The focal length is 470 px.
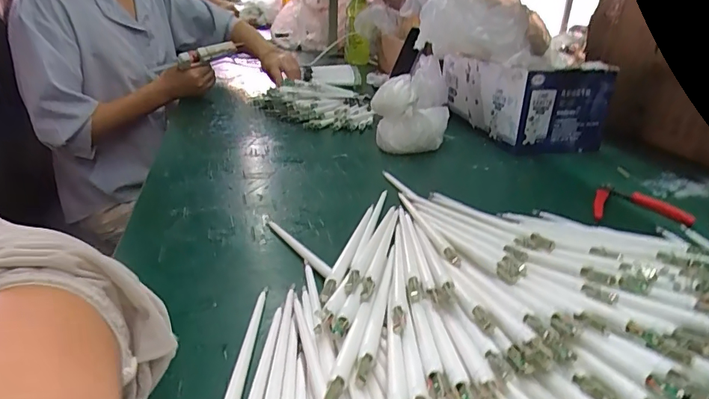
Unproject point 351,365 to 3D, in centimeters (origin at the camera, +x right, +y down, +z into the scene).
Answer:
(-0.2, 9.8, 27.6)

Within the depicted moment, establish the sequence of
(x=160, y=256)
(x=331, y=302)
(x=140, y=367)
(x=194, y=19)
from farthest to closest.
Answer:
(x=194, y=19), (x=160, y=256), (x=331, y=302), (x=140, y=367)

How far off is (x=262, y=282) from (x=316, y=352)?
0.106m

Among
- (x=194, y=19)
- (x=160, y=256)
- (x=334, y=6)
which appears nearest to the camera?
(x=160, y=256)

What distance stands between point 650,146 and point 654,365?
0.748 metres

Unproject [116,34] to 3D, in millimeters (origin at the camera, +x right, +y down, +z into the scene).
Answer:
(-493, -342, 968)

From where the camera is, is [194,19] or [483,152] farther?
[194,19]

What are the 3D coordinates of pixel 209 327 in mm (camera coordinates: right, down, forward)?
(-108, 95, 346)

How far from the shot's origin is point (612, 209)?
59.1cm

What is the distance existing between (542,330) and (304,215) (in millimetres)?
296

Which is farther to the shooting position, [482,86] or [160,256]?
[482,86]

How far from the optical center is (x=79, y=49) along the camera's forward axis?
2.878 feet

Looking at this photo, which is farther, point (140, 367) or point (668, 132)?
point (668, 132)

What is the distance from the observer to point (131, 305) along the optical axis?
0.210m

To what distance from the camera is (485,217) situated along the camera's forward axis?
45.2cm

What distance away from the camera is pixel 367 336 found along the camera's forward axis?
304 mm

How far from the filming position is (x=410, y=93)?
69.5 centimetres

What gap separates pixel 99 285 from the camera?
0.201 meters

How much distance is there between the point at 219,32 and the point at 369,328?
1137mm

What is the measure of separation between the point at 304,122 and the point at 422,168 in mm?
262

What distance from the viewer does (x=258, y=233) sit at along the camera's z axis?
481mm

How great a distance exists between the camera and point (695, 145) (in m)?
0.739

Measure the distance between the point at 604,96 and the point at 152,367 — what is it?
76.4 cm
